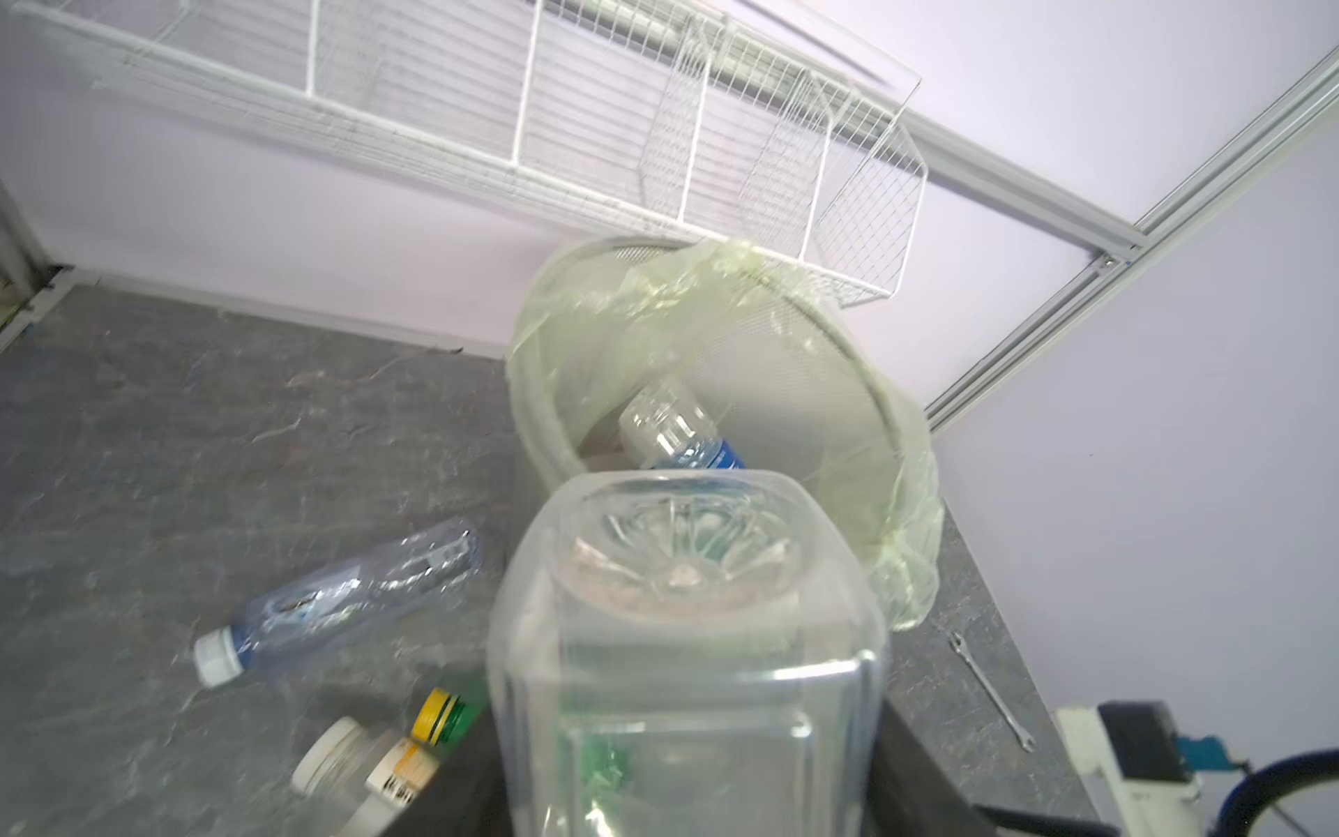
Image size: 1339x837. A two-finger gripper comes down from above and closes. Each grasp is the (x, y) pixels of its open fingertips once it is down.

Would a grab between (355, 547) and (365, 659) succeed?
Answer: Yes

